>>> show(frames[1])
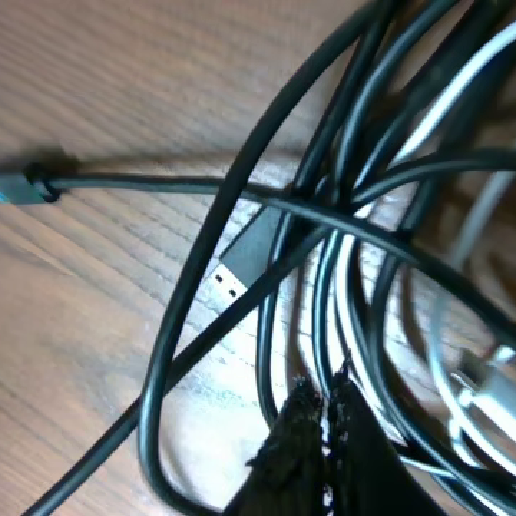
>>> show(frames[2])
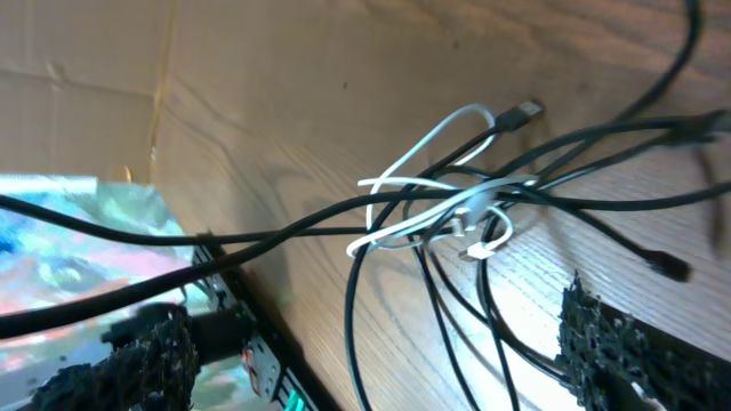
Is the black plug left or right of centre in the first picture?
Left
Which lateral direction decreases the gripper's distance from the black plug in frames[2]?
Right
